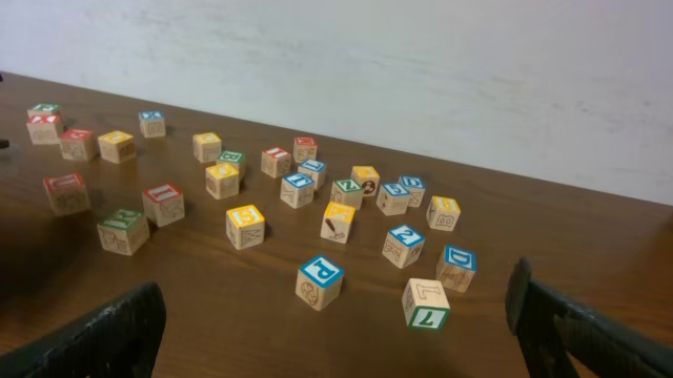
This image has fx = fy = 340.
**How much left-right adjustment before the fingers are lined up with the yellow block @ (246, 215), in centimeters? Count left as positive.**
+8.9

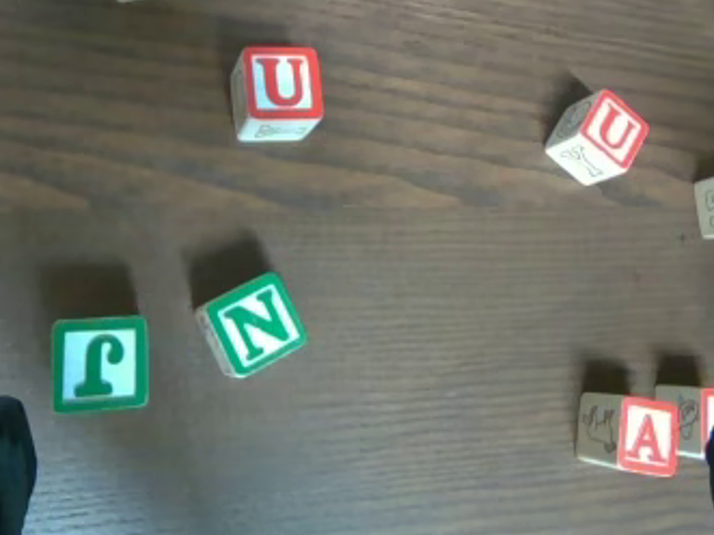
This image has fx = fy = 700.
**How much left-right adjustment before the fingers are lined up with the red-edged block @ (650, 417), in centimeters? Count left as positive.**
-12.3

